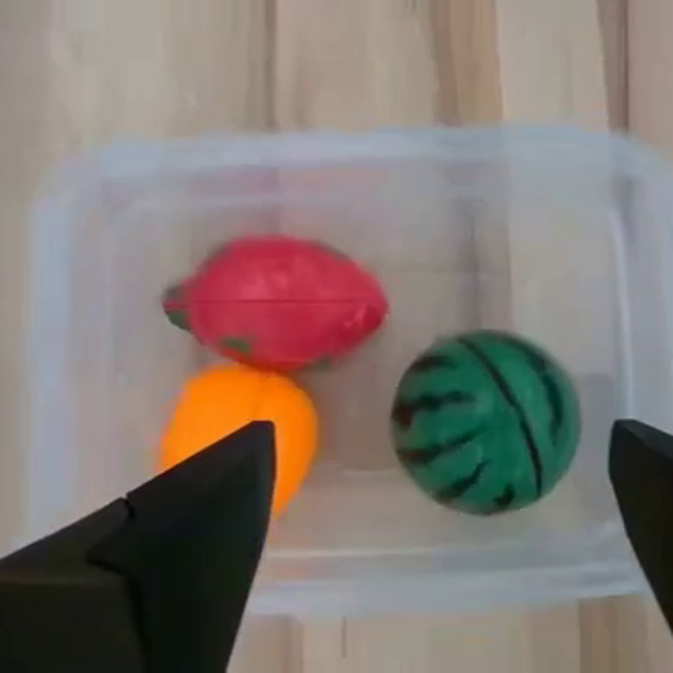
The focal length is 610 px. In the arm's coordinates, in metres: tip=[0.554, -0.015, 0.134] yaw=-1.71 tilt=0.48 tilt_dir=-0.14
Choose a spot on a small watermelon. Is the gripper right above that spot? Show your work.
Small watermelon: at (485, 419)
Spot straight below the gripper: (434, 433)
Gap right in the picture: about 0.015 m
Gap up in the picture: about 0.004 m
Picture right, in the arm's axes = (cos(yaw), sin(yaw)) = (cos(-1.71), sin(-1.71)) = (-0.139, -0.990)
Picture up, in the arm's axes = (-sin(yaw), cos(yaw)) = (0.990, -0.139)
Move = gap right * picture right + gap up * picture up = 0.015 * (-0.139, -0.990) + 0.004 * (0.990, -0.139) = (0.002, -0.015) m
Target = tip + move = (0.554, -0.015) + (0.002, -0.015) = (0.556, -0.030) m
Length of the move = sqrt(0.002^2 + (-0.015)^2) = 0.015 m
Lined up (within 0.02 m)? 0.015 < 0.02, so yes
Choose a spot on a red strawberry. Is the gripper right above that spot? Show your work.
Red strawberry: at (277, 298)
Spot straight below the gripper: (434, 433)
Gap right in the picture: about -0.049 m
Gap up in the picture: about 0.042 m
Picture right, in the arm's axes = (cos(yaw), sin(yaw)) = (cos(-1.71), sin(-1.71)) = (-0.139, -0.990)
Picture up, in the arm's axes = (-sin(yaw), cos(yaw)) = (0.990, -0.139)
Move = gap right * picture right + gap up * picture up = -0.049 * (-0.139, -0.990) + 0.042 * (0.990, -0.139) = (0.048, 0.043) m
Target = tip + move = (0.554, -0.015) + (0.048, 0.043) = (0.602, 0.028) m
Length of the move = sqrt(0.048^2 + 0.043^2) = 0.064 m
Lined up (within 0.02 m)? 0.064 >= 0.02, so no
